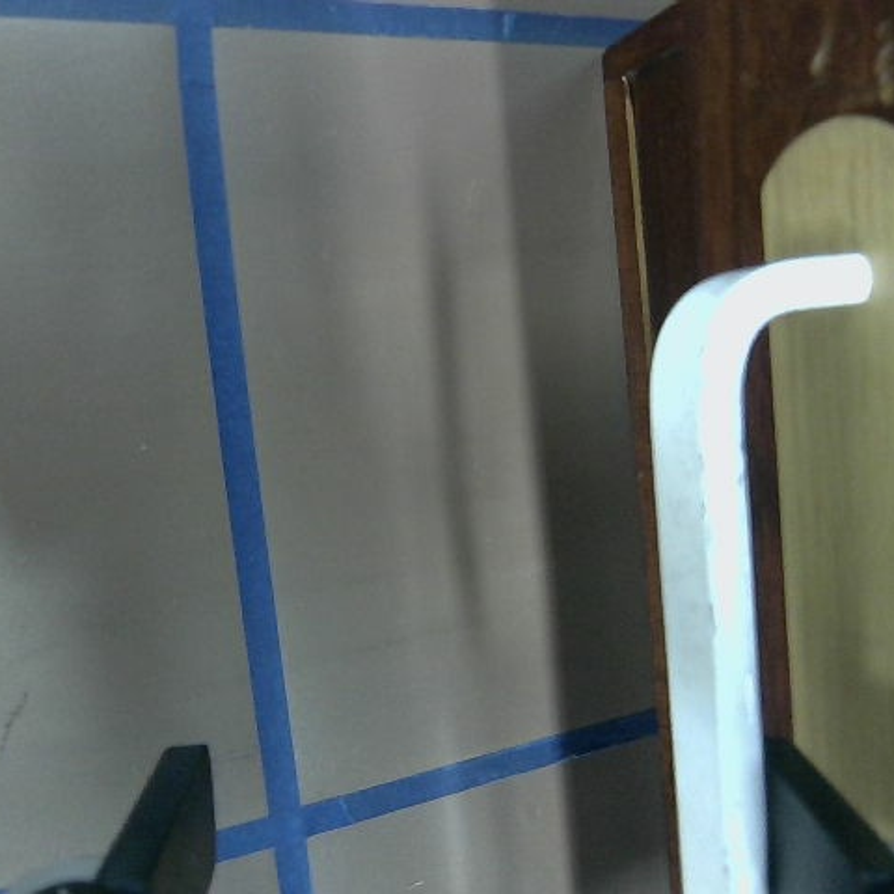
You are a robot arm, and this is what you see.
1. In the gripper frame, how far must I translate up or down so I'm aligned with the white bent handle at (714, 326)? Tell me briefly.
0.079m up in the wrist view.
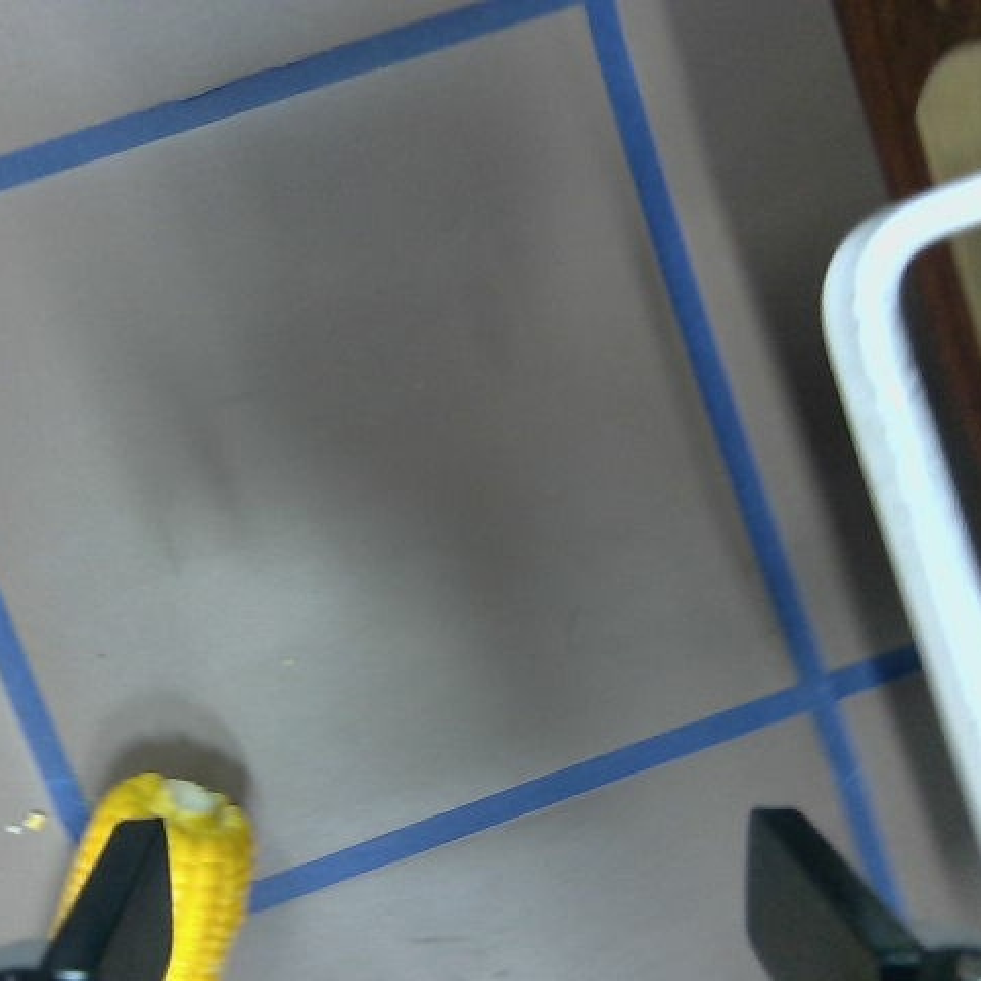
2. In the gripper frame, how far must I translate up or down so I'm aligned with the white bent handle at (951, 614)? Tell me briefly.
0.035m up in the wrist view.
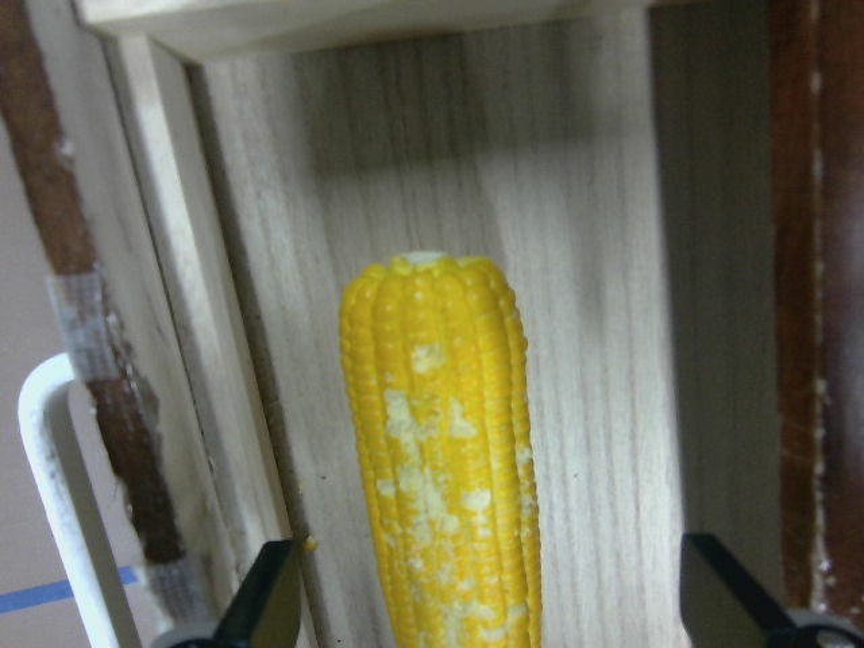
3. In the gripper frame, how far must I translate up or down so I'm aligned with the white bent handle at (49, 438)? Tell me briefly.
0.030m up in the wrist view.
